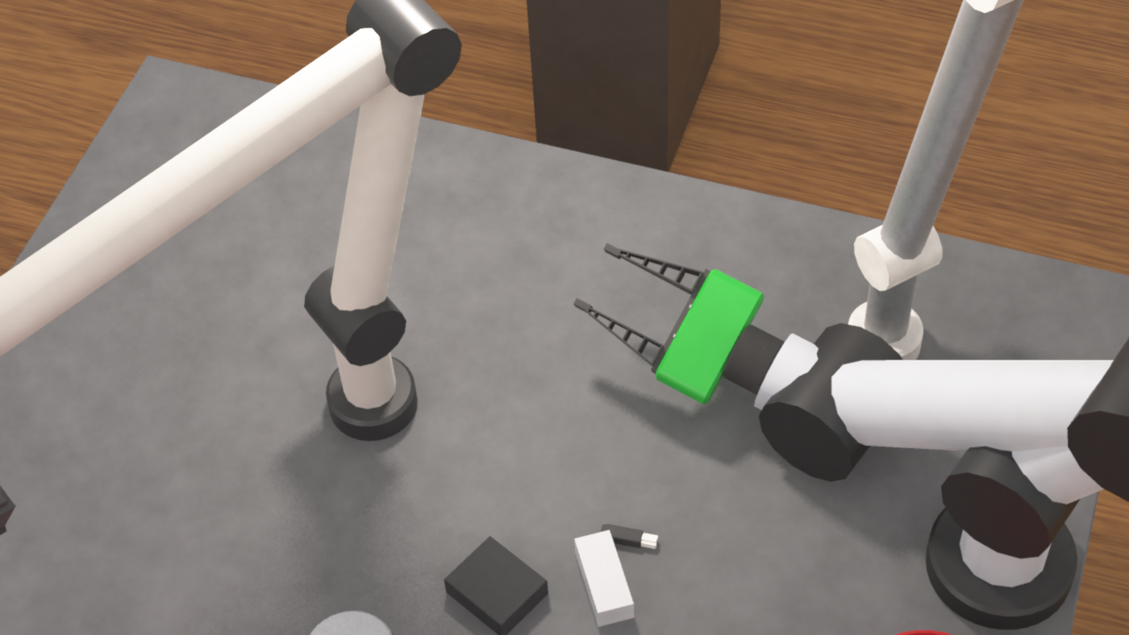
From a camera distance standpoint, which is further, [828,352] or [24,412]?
[24,412]

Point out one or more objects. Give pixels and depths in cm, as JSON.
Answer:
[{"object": "plug", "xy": [631, 537], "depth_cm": 190.7}, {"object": "box", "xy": [496, 587], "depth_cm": 186.2}]

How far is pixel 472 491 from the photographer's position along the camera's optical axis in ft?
6.433

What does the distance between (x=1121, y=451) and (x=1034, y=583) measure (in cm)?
32.4

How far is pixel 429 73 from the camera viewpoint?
65.80 inches

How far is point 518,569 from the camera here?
6.144ft

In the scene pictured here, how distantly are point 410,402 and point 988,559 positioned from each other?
0.601 metres

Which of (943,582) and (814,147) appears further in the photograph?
(814,147)

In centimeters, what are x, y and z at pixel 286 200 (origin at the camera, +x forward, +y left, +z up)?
(220.7, 31.7, 13.4)

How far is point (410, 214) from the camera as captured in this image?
7.174ft

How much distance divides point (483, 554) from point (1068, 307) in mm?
691

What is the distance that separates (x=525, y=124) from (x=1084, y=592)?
3.860 ft

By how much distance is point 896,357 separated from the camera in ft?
6.245

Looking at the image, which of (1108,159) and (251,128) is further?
(1108,159)

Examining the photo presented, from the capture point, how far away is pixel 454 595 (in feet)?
6.165

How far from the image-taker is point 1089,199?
3040 mm

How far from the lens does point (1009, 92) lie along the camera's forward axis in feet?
10.451

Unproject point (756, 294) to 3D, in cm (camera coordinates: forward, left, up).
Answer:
(194.2, -19.2, 2.3)
